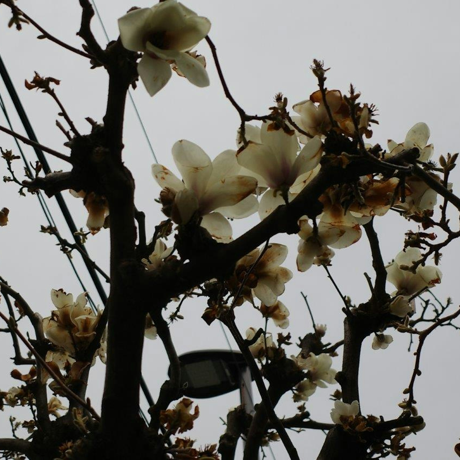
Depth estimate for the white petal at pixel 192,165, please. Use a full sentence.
From where the picture was taken, the white petal at pixel 192,165 is about 1016 millimeters away.

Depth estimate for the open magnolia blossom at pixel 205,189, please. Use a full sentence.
From where the picture was taken, the open magnolia blossom at pixel 205,189 is about 1022 millimeters away.

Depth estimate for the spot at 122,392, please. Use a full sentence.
From where the picture was taken, the spot at 122,392 is about 1073 millimeters away.

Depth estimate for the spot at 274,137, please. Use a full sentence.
From where the picture was taken, the spot at 274,137 is about 1020 millimeters away.

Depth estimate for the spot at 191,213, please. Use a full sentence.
From where the picture was taken, the spot at 191,213 is about 1009 millimeters away.

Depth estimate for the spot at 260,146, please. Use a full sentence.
From where the picture was taken, the spot at 260,146 is about 1016 millimeters away.

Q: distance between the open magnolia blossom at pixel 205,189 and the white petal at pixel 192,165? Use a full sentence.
The estimated distance from the white petal at pixel 192,165 to the open magnolia blossom at pixel 205,189 is 34 millimeters.

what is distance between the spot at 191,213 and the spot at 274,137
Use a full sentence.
The spot at 274,137 lies at a distance from the spot at 191,213 of about 141 millimeters.

